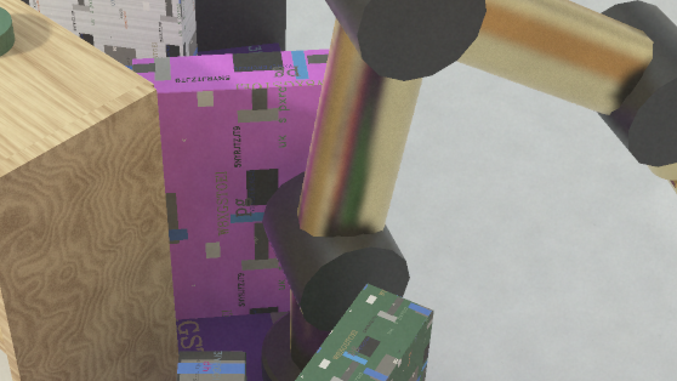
Estimate the distance from the camera to the point at <266, 135>. [cm] Leave out the unit.
Answer: 114
distance from the point at <522, 354> to the point at <266, 135> in cm? Leave out the unit.
Answer: 107
Work out whether the point at <522, 354> or the point at <630, 159> is the more distant one.
Answer: point at <630, 159>
